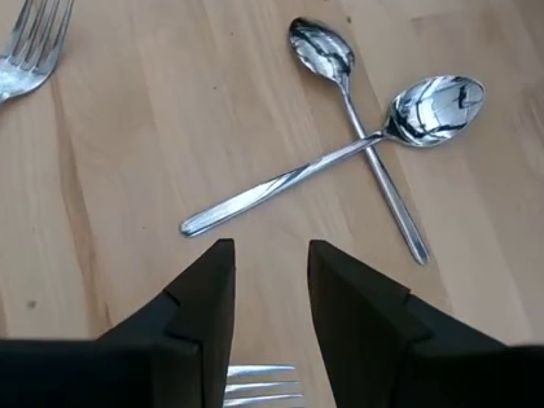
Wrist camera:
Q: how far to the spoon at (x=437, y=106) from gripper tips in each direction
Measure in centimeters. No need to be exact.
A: 12 centimeters right, 1 centimeter up and 17 centimeters forward to reach the spoon at (x=437, y=106).
